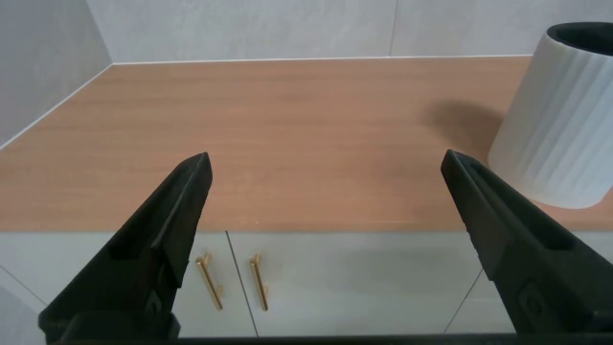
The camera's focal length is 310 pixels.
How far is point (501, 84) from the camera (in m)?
0.713
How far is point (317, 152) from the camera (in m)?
0.527
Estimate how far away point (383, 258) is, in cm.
47.7
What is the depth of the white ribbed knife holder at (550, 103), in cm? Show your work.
Real span ≈ 22.6 cm
Edge pixels: (550, 28), (550, 204)
Span in the image = 204 - 28 = 176 px
Distance from the camera = focal length × real span / span in the image = 310 × 22.6 / 176 = 39.8 cm
